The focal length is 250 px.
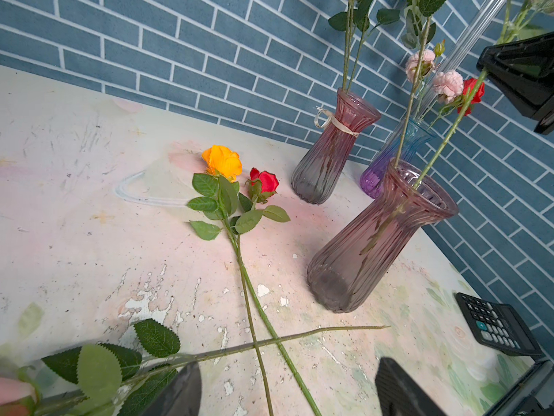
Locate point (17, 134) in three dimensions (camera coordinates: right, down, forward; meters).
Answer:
(-0.372, -0.099, 0.383)

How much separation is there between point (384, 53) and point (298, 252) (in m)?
0.619

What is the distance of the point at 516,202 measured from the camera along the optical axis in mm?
631

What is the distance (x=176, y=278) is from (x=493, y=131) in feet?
2.915

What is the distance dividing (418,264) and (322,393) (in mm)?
445

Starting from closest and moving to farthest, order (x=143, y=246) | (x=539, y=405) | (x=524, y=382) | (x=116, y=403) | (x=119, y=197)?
(x=116, y=403) < (x=143, y=246) < (x=119, y=197) < (x=539, y=405) < (x=524, y=382)

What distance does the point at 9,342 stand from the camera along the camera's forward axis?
218mm

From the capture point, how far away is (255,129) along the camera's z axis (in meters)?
0.736

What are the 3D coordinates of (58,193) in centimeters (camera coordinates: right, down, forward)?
(-28.6, -1.7, 34.0)

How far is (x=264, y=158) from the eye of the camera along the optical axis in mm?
638

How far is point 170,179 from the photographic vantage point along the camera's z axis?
0.442 m

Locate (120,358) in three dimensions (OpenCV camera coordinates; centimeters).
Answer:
(-13.8, 12.4, 21.5)

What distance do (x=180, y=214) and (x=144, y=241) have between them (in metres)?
0.071

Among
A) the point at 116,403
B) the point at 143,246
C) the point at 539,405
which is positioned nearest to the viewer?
the point at 116,403

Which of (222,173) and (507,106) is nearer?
(222,173)

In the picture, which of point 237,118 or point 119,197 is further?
point 237,118

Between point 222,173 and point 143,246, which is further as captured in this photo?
point 222,173

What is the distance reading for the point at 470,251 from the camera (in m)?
0.709

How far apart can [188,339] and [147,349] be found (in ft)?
0.160

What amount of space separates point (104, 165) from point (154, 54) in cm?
27.4

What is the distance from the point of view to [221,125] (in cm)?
69.5

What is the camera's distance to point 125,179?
401mm

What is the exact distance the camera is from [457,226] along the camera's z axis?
29.40 inches
